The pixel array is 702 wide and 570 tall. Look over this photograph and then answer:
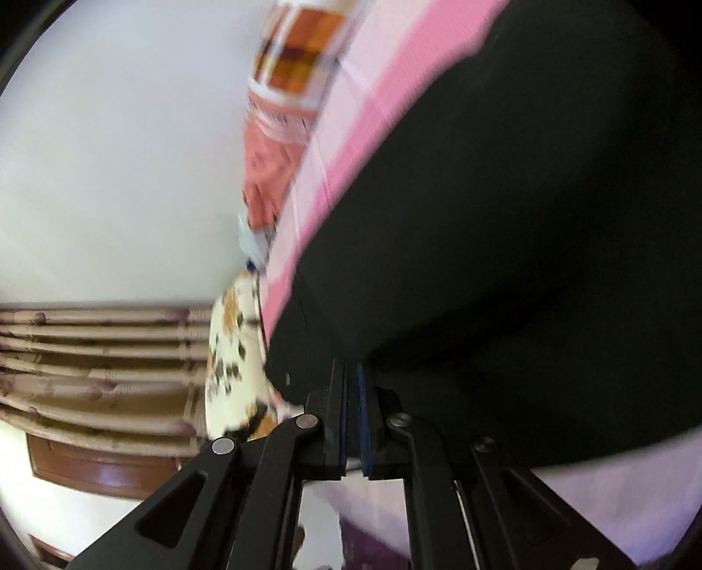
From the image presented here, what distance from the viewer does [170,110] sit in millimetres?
404

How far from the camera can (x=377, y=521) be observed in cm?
23.8

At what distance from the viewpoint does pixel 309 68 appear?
331 millimetres

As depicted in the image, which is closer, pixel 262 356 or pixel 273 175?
pixel 273 175

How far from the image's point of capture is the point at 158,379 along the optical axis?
0.95 m

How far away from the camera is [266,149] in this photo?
0.51m

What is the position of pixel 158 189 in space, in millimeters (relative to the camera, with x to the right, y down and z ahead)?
(-548, -310, 583)

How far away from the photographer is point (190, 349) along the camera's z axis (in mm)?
1079

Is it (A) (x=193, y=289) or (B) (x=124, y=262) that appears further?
(A) (x=193, y=289)

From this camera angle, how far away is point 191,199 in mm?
663

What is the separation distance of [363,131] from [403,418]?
31.0cm

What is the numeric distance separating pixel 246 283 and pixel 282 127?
1.702 ft

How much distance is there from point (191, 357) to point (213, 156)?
2.921 feet

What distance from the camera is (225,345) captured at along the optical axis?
844 millimetres

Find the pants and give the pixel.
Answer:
(505,263)

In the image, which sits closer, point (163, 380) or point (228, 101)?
point (228, 101)

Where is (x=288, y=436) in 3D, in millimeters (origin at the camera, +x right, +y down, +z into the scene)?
(-18, 41, 70)

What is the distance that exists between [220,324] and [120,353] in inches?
23.62
